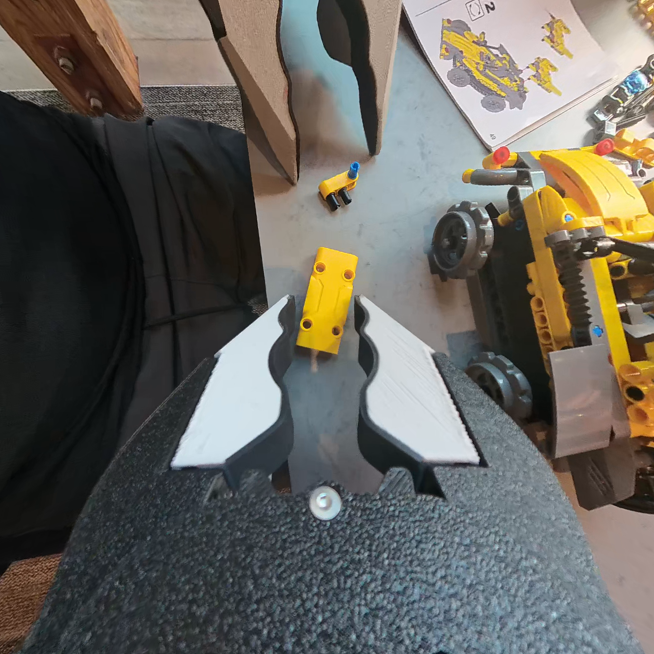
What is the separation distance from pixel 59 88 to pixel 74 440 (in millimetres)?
1046

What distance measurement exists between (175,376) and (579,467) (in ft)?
0.883

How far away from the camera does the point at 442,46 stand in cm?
18.2

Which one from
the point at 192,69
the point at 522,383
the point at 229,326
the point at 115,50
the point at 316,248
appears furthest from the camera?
the point at 192,69

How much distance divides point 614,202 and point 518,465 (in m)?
0.138

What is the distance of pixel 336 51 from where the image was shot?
0.160m

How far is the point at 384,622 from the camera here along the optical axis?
39 mm

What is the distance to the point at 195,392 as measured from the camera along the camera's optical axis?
0.263 ft

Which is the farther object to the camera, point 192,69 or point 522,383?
point 192,69

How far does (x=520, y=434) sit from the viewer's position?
2.70 inches

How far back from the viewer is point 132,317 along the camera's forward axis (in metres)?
0.214

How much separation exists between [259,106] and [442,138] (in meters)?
0.119

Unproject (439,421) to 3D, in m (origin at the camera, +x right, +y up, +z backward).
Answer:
(0.030, -0.025, -0.072)

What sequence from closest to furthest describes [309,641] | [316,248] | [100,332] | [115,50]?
[309,641] < [316,248] < [100,332] < [115,50]

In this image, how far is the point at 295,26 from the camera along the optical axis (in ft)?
0.574

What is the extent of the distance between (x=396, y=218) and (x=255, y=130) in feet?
0.325

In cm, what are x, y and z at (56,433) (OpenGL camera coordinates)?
(-17.4, -6.8, -17.7)

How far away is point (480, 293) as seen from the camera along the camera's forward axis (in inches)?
6.63

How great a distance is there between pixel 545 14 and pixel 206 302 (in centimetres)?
33.9

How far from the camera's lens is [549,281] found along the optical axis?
12.5 cm

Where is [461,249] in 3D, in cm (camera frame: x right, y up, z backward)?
(7.0, 4.1, -14.4)

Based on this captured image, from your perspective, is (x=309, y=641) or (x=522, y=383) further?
(x=522, y=383)
